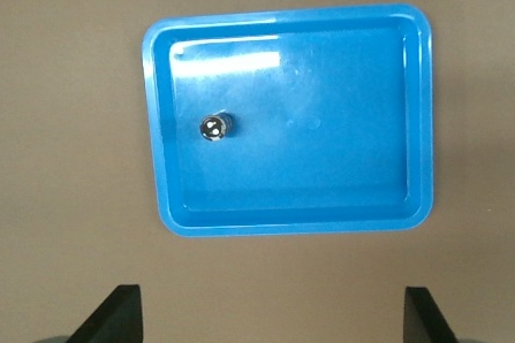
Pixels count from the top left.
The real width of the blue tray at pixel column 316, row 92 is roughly 33.2 centimeters.
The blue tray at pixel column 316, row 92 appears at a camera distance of 54.5 centimeters.
